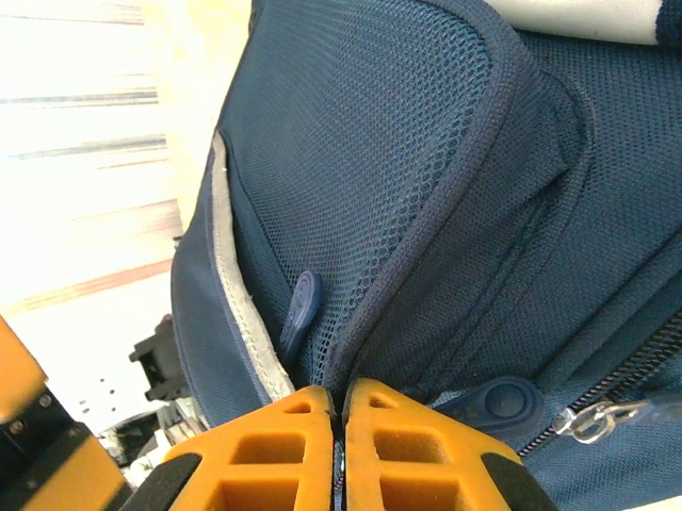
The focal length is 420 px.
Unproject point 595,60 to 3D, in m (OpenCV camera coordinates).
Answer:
(0.055, -0.043, 0.090)

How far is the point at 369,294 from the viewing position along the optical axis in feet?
0.264

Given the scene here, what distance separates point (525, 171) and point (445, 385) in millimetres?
52

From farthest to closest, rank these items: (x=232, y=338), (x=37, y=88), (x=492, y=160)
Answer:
(x=37, y=88), (x=232, y=338), (x=492, y=160)

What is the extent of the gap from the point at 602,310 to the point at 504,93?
2.35 inches

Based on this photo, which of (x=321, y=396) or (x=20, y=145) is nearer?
(x=321, y=396)

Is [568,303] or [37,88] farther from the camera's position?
[37,88]

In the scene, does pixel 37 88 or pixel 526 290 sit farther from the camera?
pixel 37 88

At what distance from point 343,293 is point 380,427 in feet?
0.093

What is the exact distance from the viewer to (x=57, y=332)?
0.679 metres

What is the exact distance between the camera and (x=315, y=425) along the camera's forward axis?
0.235 ft

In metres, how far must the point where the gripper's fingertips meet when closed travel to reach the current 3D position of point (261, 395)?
0.024

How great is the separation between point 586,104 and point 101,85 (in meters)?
0.692

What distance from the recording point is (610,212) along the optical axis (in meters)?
0.092

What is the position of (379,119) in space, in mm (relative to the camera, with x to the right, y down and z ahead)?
(8, -29, 90)

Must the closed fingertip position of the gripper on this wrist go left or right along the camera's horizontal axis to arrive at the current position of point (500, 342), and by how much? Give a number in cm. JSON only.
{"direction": "right", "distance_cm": 3.6}

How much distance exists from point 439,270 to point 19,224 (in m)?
0.711

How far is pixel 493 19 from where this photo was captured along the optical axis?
0.241 feet

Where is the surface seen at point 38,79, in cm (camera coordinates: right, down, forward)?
(-41.1, -23.7, 55.7)

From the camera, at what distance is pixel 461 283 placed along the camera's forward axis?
90 mm

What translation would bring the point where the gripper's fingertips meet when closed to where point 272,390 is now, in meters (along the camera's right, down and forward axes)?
(-0.018, -0.003, 0.005)

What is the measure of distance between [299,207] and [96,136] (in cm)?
64.6

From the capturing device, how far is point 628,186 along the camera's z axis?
3.55 inches

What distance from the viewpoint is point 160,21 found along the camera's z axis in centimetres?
54.5

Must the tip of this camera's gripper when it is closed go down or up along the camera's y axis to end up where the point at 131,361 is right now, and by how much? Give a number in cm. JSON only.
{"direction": "down", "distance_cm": 8.2}

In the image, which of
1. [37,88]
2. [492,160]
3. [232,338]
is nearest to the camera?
[492,160]

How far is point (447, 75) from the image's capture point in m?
0.077
